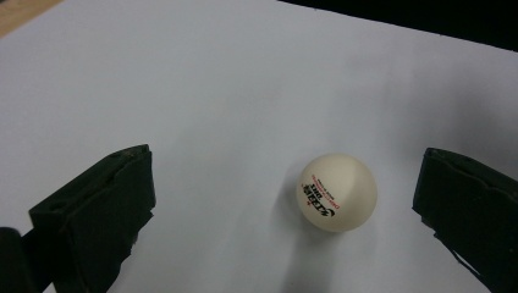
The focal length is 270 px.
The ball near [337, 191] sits 11.7 cm from the camera.
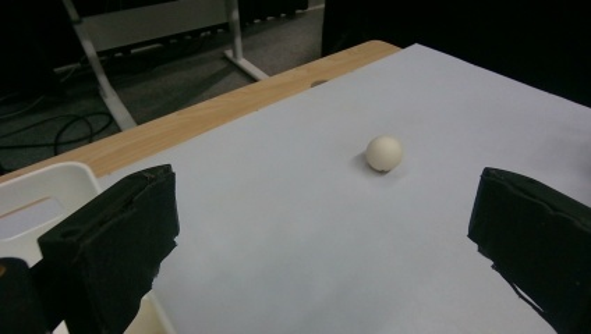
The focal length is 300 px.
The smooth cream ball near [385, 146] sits 32.3 cm from the camera.
